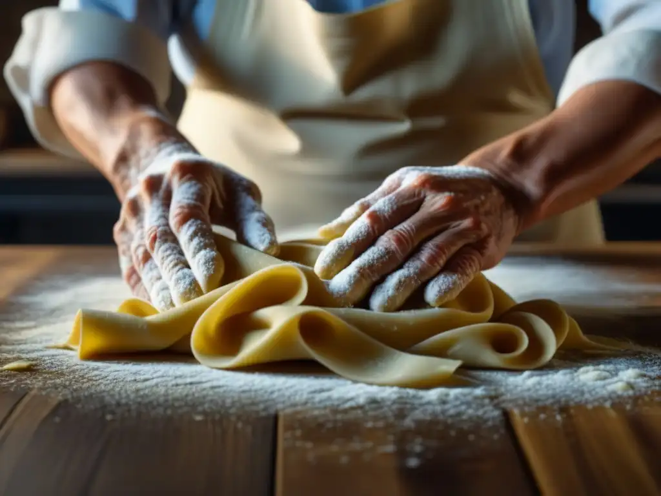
Which one is farther, camera-wise: point <427, 366> or point <650, 81>?
Answer:
point <650, 81>
Which has the larger distance to the camera, point <24, 62> or point <640, 406>?
Answer:
point <24, 62>
Say the depth of the pasta dough near <331, 330>.
Answer:
0.920 meters
The pasta dough near <331, 330> and point <640, 406>: distance?
Answer:
0.235 meters
